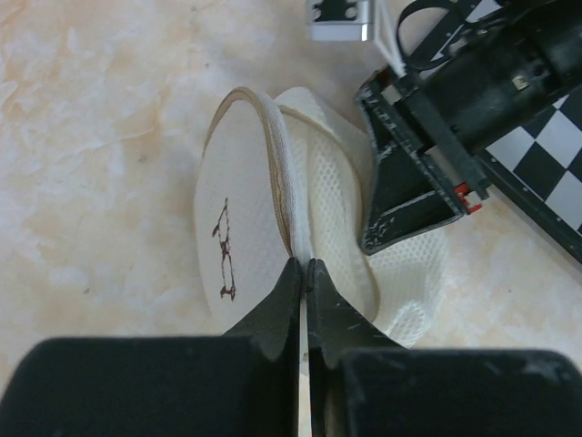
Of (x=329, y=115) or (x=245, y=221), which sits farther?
(x=329, y=115)

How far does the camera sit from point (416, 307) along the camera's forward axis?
28.4 cm

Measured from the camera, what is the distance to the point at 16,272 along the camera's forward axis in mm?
274

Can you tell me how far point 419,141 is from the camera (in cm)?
22.1

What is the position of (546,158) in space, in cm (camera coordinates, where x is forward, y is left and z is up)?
(31.0, -20.8, 4.9)

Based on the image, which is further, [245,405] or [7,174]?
[7,174]

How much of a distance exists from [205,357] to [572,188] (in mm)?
367

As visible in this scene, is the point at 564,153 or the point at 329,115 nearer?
the point at 329,115

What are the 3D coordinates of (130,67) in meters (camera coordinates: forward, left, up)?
(0.298, 0.120, 0.113)

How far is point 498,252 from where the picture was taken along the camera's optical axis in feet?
1.047

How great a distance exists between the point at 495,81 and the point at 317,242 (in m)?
0.148

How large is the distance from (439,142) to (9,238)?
288mm

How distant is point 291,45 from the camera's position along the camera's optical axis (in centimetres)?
31.5

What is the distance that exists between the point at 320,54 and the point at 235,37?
0.068 m

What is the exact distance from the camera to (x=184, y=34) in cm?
30.6

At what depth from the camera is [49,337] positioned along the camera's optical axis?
0.273 meters

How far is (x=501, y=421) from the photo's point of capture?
29 millimetres
